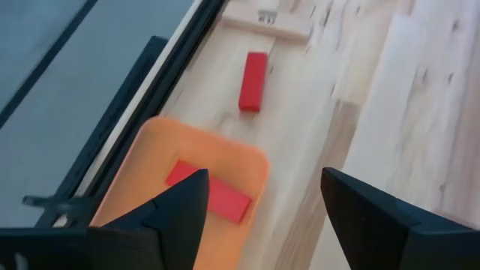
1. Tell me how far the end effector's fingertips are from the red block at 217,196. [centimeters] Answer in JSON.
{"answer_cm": 15.2}
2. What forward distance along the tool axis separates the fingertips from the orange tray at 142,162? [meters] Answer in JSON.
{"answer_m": 0.123}
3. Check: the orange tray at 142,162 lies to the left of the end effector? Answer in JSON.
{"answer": true}
